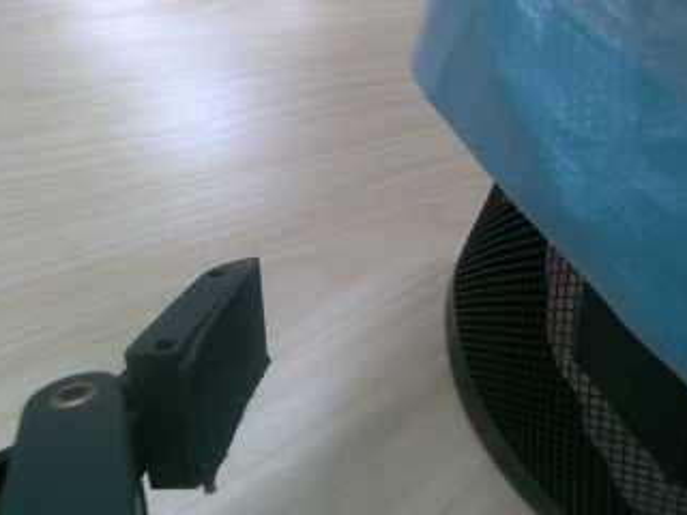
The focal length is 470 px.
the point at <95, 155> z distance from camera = 23.5 cm.
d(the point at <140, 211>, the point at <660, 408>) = 21.0 cm.
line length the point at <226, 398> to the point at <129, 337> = 11.5 cm.
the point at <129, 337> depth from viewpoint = 18.0 cm.
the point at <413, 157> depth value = 28.1 cm.
